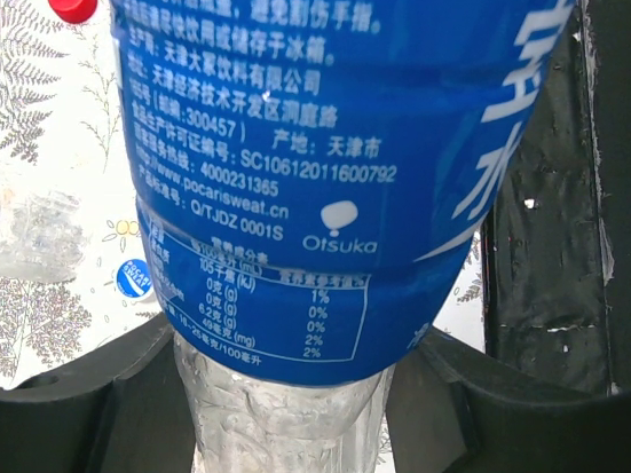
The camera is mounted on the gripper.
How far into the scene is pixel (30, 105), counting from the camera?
31.0 centimeters.
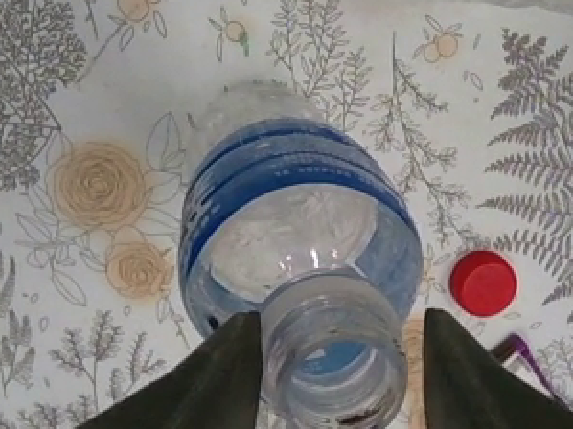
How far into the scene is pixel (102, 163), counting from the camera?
33.0 centimeters.
